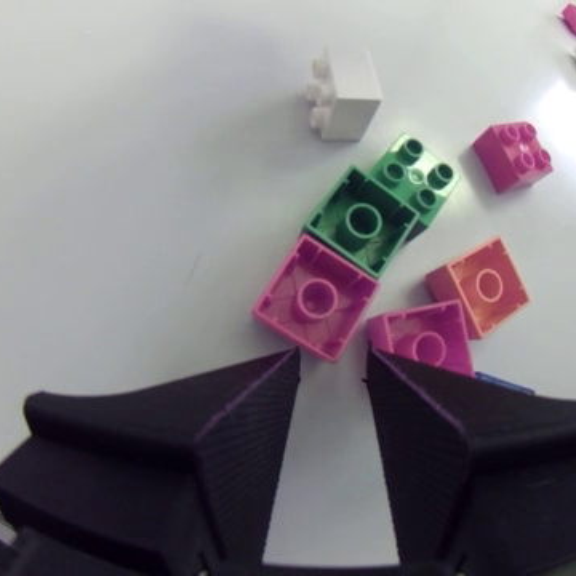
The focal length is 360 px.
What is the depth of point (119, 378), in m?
0.12
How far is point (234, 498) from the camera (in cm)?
5.5
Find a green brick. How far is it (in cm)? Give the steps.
Location: (364, 221)
Edges: (327, 196), (398, 245)
Apparent span = sqrt((398 - 327)^2 + (245 - 196)^2) = 86 px
Real span ≈ 3.2 cm
Depth = focal length * real span / apparent span = 360 * 3.2 / 86 = 13.4 cm
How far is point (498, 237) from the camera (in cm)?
13.7
